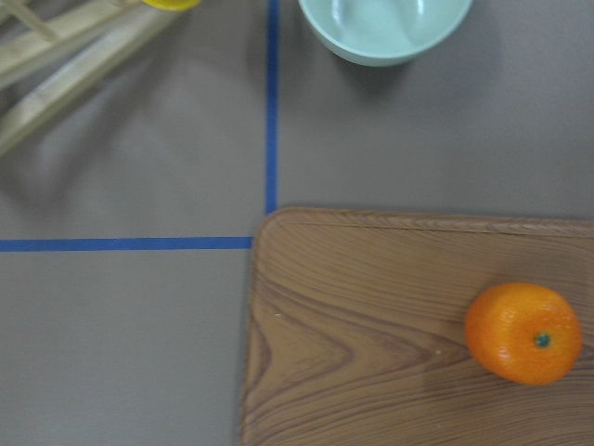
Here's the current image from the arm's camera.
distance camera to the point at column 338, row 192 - 36.3 centimetres
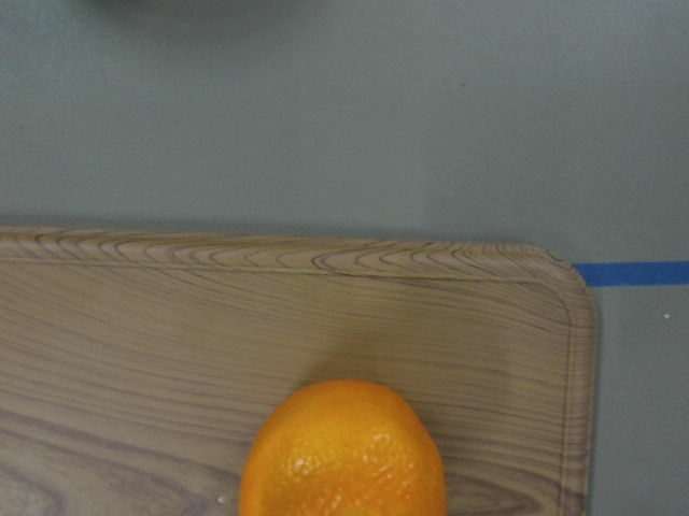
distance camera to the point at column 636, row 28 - 21.1 centimetres
